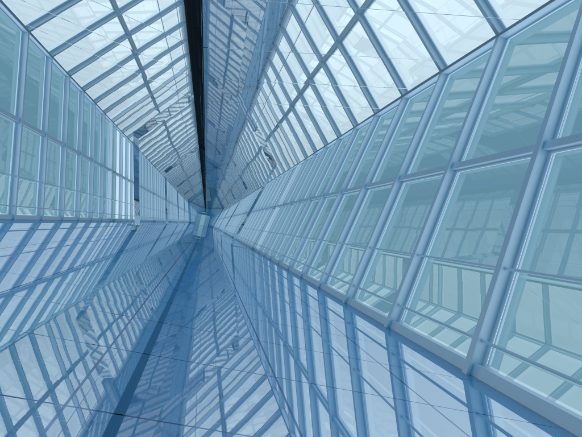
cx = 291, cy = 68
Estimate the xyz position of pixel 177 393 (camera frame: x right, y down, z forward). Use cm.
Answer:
(-55, 157, 233)

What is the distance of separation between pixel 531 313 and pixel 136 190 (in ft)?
101

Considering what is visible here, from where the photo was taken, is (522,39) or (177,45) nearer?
(177,45)

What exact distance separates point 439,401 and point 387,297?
83.5 ft

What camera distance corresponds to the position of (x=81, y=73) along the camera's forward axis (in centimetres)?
1493

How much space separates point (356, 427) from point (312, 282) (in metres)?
8.74

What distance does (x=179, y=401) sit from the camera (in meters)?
2.24

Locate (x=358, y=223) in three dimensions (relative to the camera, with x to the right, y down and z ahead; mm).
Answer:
(3514, 8009, 24900)

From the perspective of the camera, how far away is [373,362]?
3.91 meters

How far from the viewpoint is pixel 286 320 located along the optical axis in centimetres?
506

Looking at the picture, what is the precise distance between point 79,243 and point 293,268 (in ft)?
20.9

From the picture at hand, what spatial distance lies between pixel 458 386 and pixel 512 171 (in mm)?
39500

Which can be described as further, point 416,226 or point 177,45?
point 416,226

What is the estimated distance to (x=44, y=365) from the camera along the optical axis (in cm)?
234

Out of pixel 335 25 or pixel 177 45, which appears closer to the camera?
pixel 335 25

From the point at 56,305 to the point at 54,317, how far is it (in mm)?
420

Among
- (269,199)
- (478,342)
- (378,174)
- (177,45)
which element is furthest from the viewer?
(378,174)

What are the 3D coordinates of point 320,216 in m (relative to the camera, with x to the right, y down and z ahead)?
(1.54, 7.66, 24.90)

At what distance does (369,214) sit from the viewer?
25778 mm

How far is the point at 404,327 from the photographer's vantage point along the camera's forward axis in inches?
227

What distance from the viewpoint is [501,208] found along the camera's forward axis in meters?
36.8

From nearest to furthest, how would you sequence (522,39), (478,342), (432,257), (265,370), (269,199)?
1. (265,370)
2. (478,342)
3. (432,257)
4. (269,199)
5. (522,39)

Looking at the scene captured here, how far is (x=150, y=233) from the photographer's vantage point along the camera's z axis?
18.5 m
